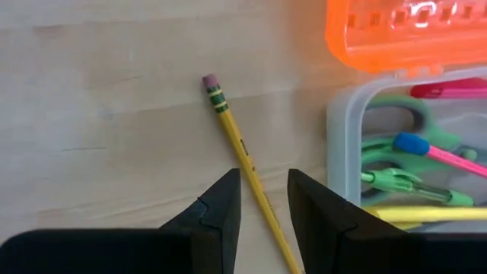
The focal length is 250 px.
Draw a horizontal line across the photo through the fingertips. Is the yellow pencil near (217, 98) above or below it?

In the photo, the yellow pencil near (217, 98) is above the fingertips.

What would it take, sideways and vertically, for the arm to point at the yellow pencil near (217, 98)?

2.5 centimetres left and 3.0 centimetres up should do it.

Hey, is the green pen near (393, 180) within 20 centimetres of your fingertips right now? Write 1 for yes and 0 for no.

1

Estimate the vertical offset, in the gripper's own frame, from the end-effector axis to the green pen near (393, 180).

For the arm to point straight at the green pen near (393, 180), its up/down shift in the gripper's own frame is 2.2 centimetres down.

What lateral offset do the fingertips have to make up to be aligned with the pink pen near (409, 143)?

Should be 9.0 centimetres right.

